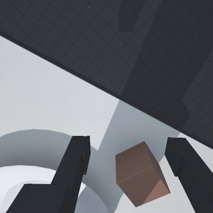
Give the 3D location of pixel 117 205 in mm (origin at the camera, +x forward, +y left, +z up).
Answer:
(244, -19, -166)

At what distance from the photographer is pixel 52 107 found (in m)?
0.18

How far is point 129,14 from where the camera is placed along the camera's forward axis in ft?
0.46

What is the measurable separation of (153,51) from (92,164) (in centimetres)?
17.6

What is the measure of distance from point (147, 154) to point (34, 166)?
14.4 cm

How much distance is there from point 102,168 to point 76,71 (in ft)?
0.48

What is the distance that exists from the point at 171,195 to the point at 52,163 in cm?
19.6

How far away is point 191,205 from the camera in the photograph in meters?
0.24

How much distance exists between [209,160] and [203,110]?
0.266 feet

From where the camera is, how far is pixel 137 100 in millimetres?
176

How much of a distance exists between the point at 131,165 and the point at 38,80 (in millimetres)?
151

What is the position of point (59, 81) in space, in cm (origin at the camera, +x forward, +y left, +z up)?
(16.9, 5.6, 3.0)

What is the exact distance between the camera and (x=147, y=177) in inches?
6.19

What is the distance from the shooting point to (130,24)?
0.475ft

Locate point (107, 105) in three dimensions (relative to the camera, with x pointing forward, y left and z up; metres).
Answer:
(0.178, -0.002, 0.001)

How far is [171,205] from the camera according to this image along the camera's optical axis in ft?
0.79

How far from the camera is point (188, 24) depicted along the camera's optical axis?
0.466 ft

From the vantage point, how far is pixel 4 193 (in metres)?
0.24
